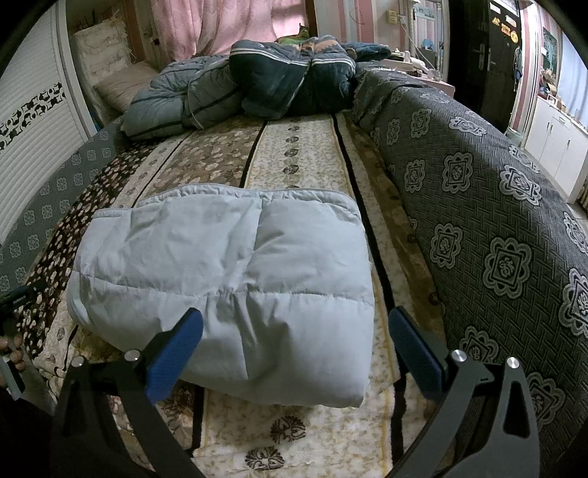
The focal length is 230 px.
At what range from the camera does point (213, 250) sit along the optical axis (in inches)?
9.96

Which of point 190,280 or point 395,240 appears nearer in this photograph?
point 190,280

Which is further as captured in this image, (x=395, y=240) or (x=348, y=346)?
(x=395, y=240)

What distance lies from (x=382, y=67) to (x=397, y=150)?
22.79 inches

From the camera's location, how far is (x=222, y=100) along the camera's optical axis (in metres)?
0.901

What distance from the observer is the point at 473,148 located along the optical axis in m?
0.238

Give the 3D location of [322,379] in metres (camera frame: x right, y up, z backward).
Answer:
(0.025, -0.116, -0.162)

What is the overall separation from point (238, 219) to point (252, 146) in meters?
0.551

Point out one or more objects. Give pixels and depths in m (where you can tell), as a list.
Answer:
- flower-patterned bed cover (294, 176): 0.588 m
- grey patterned cover (495, 205)
- pale grey-blue padded garment (228, 283): 0.226 m

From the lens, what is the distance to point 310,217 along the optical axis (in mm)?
262

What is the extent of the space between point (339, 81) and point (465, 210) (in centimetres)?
79.6

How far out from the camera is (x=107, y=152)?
949mm

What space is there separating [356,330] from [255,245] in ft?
0.476

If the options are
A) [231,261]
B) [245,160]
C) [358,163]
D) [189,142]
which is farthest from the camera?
[189,142]

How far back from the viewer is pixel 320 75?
75.4cm

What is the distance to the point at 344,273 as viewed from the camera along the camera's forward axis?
0.218 m

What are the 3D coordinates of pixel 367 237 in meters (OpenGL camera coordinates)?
(0.141, 0.005, -0.414)

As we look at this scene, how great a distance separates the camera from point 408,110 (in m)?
0.421
